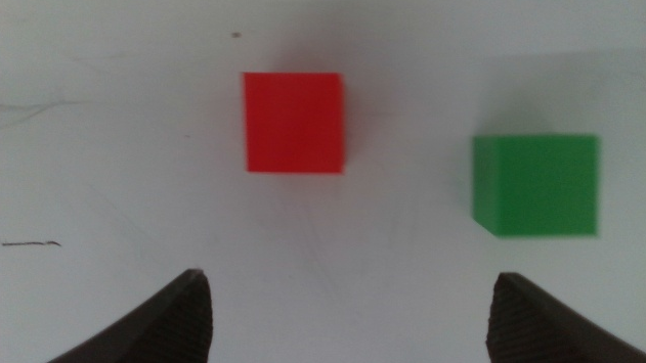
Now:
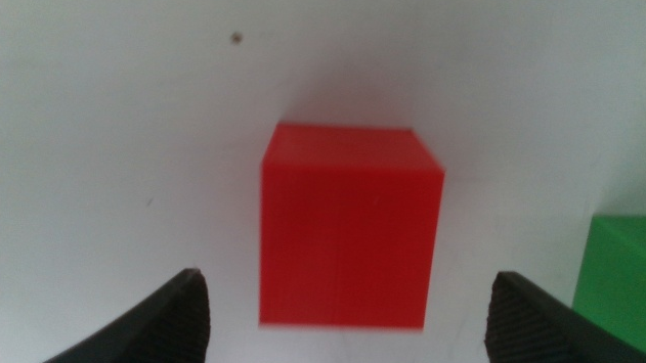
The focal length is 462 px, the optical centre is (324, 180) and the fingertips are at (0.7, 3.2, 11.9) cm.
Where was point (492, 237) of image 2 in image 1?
[406, 154]
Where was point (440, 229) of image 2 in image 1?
[371, 149]
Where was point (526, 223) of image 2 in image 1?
[427, 144]
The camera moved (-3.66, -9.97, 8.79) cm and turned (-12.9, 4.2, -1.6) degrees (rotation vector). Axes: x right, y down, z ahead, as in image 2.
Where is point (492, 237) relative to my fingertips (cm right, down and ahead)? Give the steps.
Match in image 1: (406, 154)
Lens distortion: small
Without the rotation = (406, 154) rotated by (12.9, -4.2, 1.6) degrees = (376, 49)
Shift in y = 49 - 237 = -188 px
Pixels from centre = 49 - 180 = -131 px
Depth = (focal length * move down - pixels from centre * move ahead) / shift = (462 * (-9.97) - (-131) * 8.79) / (-188) = (-4606.14 - (-1151.49)) / (-188) = -3454.65 / (-188) = 18.4 cm
Right of the camera = (x - centre x) * depth / focal length = (492 - 324) * 18.4 / 462 = 6.7 cm
Down from the camera = (y - centre y) * depth / focal length = (237 - 180) * 18.4 / 462 = 2.3 cm
Offset = (right, down, depth) - fingertips = (6.7, 2.3, 18.4) - (0.7, 3.2, 11.9) = (6.0, -0.9, 6.5) cm
Between the fingers? no
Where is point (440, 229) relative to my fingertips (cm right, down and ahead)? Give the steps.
Match in image 1: (371, 149)
Lens distortion: small
Without the rotation = (371, 149) rotated by (12.9, -4.2, 1.6) degrees = (340, 42)
Shift in y = 42 - 229 = -187 px
Pixels from centre = 42 - 180 = -138 px
Depth = (focal length * move down - pixels from centre * move ahead) / shift = (462 * (-9.97) - (-138) * 8.79) / (-187) = (-4606.14 - (-1213.02)) / (-187) = -3393.12 / (-187) = 18.1 cm
Right of the camera = (x - centre x) * depth / focal length = (440 - 324) * 18.1 / 462 = 4.5 cm
Down from the camera = (y - centre y) * depth / focal length = (229 - 180) * 18.1 / 462 = 1.9 cm
Offset = (right, down, depth) - fingertips = (4.5, 1.9, 18.1) - (0.7, 3.2, 11.9) = (3.8, -1.3, 6.2) cm
Between the fingers? no
